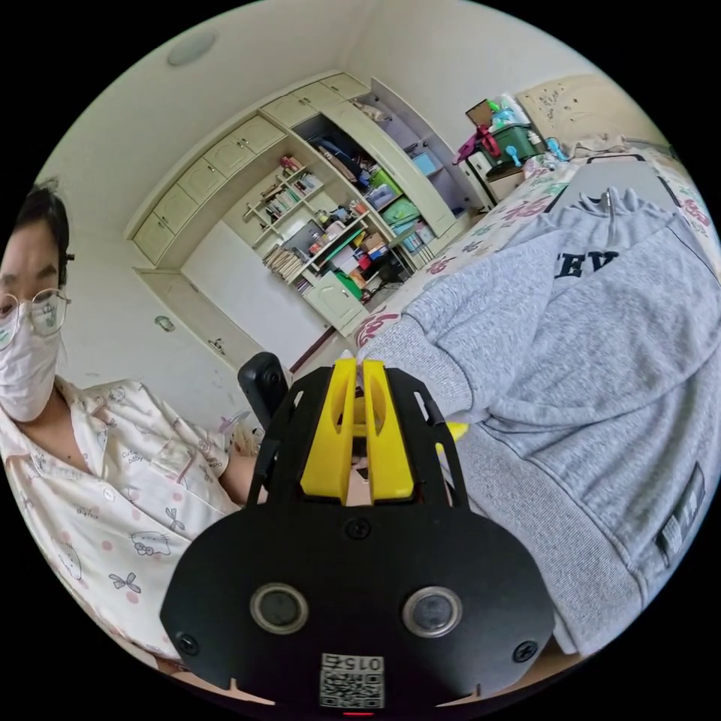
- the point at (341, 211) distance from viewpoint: 7.7 ft.
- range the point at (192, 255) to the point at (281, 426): 11.7 ft.
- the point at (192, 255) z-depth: 7.2 ft.
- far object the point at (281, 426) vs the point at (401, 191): The point at (401, 191).
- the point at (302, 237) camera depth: 7.9 ft.
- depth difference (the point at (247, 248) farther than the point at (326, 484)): 7.8 ft.
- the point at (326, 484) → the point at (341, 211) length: 10.2 ft.
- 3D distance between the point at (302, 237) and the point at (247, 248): 2.7 ft.
